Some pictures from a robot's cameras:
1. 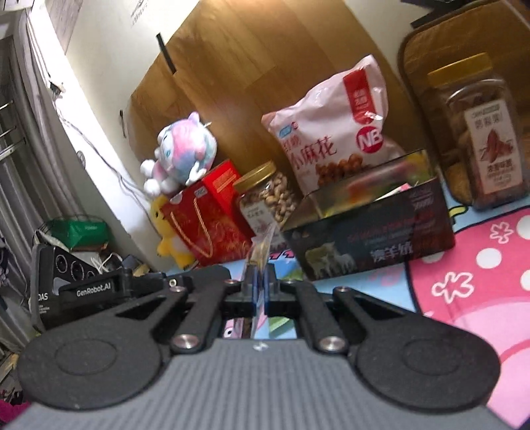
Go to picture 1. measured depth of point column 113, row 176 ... 828mm
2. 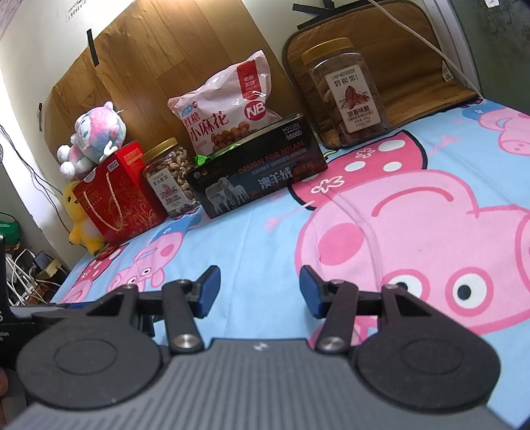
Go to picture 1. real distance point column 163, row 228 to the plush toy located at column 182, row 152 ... 258mm
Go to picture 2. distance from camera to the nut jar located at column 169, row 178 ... 478mm
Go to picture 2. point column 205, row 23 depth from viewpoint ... 414mm
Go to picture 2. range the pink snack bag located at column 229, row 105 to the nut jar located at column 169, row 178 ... 190mm
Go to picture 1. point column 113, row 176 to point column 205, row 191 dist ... 581mm
